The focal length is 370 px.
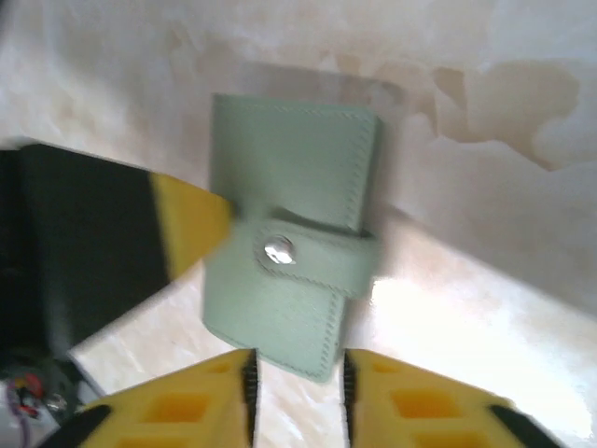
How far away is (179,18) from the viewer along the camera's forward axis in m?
0.17

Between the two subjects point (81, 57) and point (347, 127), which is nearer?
point (347, 127)

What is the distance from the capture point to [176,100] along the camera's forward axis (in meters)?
0.18

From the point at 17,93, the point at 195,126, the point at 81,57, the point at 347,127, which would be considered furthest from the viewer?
the point at 17,93

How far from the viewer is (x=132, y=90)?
0.659 ft

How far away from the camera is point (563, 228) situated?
0.350ft

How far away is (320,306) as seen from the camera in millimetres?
139

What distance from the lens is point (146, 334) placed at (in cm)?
23.7

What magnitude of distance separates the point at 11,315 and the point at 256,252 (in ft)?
0.26

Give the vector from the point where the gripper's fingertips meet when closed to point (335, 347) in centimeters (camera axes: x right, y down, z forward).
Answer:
(1.3, 1.1, 4.8)

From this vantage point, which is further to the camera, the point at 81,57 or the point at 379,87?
the point at 81,57

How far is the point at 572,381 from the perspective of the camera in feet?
0.37

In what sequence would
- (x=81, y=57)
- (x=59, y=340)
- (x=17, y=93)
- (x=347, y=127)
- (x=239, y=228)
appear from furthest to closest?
(x=17, y=93)
(x=81, y=57)
(x=239, y=228)
(x=347, y=127)
(x=59, y=340)

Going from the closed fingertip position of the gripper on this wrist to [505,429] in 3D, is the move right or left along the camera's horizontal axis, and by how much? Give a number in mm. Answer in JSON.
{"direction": "right", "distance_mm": 31}

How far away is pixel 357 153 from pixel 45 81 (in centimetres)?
24.4

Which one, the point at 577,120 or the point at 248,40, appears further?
the point at 248,40

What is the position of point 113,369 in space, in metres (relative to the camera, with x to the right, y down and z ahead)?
(-0.138, 0.105, 0.271)

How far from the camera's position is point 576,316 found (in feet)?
0.36

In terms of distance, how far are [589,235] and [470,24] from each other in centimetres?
7.1

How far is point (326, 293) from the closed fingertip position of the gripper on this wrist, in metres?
0.05

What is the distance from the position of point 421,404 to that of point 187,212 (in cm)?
8.6

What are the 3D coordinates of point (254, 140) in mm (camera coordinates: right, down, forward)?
(-17, -33, 140)

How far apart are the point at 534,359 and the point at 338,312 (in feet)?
0.21

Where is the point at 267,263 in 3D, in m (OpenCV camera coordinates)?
(-0.012, 0.014, 0.145)

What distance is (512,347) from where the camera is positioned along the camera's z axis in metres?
0.12

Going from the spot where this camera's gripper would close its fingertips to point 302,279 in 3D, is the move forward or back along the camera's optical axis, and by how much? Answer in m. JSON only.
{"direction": "forward", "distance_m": 0.046}
